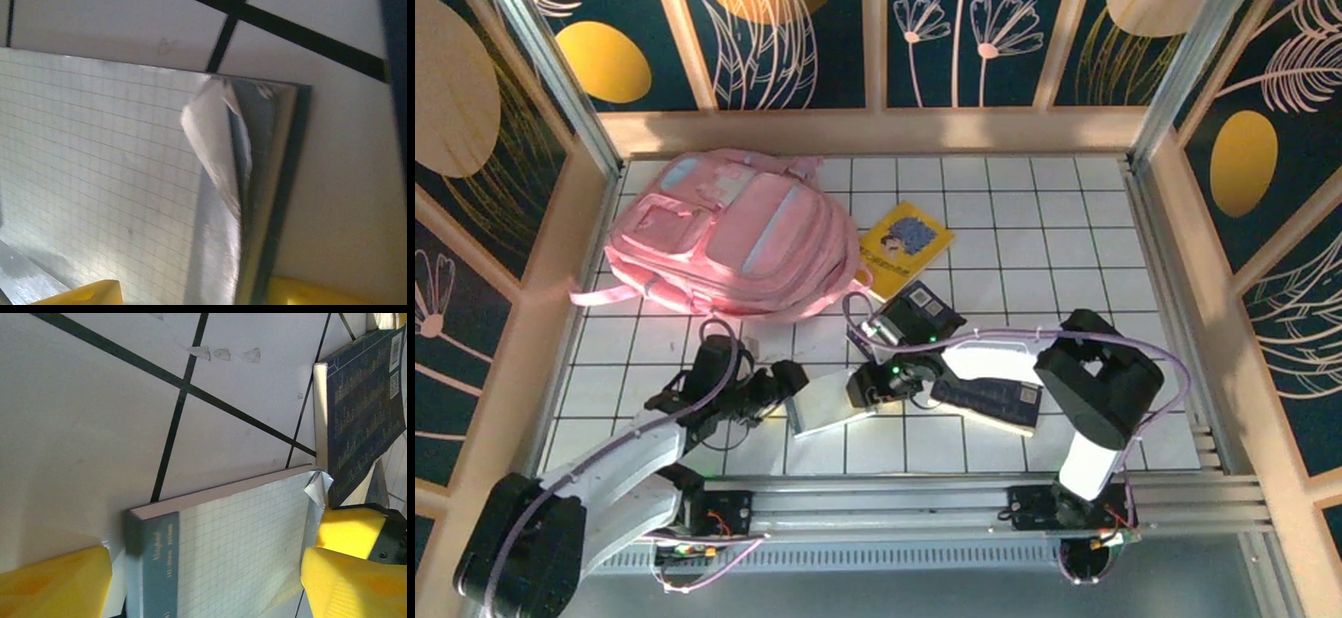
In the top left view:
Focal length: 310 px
Which direction and how far sideways to align the fingertips with the cover at (214, 132), in cm? Use a full sentence.
The lateral move that lines the hand up with the cover at (214, 132) is 0.4 cm to the right.

Where does the cover at (214, 132) lie vertically with respect to the gripper's line of approach, according to the wrist camera, in cm? Use a full sentence.
The gripper's vertical error to the cover at (214, 132), expressed in its own frame, is 4.9 cm up.

